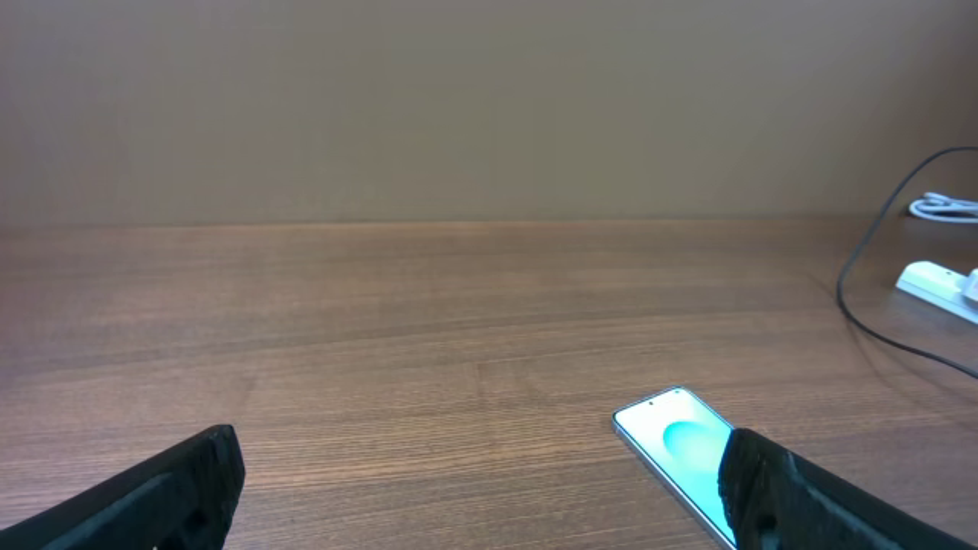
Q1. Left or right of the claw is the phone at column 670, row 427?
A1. Right, judging by the image.

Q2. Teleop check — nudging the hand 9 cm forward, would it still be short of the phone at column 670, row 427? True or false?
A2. True.

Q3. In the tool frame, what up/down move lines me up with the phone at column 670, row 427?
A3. It's 16.1 cm down in the gripper's frame.

